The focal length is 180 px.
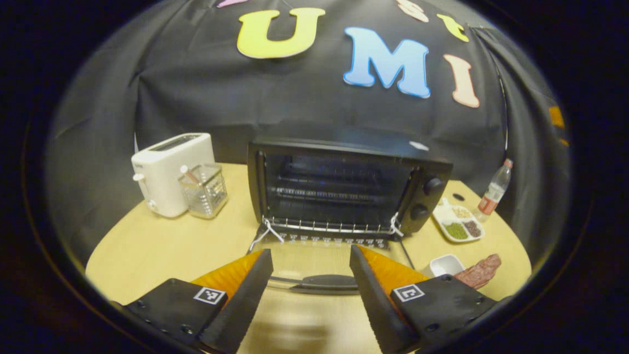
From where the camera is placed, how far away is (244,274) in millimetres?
96

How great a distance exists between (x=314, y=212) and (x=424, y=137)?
1.800 ft

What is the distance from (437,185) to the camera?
0.810 feet

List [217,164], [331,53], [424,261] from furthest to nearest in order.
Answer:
[331,53]
[217,164]
[424,261]

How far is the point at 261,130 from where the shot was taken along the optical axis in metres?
0.56

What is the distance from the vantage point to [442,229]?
334 millimetres

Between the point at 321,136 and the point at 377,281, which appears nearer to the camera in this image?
the point at 377,281

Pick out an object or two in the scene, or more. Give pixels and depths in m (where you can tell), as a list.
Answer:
- oven (339, 191): 0.407 m
- toaster (171, 172): 0.283 m
- sectioned plate (458, 227)
- bench (174, 246): 0.241 m

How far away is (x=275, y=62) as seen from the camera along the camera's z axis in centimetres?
46.1

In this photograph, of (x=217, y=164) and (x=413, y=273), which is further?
(x=217, y=164)

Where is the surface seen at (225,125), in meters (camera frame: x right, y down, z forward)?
(-0.314, -0.206, 0.545)

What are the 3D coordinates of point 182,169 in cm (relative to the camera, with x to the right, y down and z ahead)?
(-21.6, -1.2, 23.0)

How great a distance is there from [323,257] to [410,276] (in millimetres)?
220

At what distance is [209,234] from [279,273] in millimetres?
175

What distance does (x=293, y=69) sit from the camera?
0.48m

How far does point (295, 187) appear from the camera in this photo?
15.89 inches

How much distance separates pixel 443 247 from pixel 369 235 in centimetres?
19.8

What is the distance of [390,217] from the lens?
1.051 feet
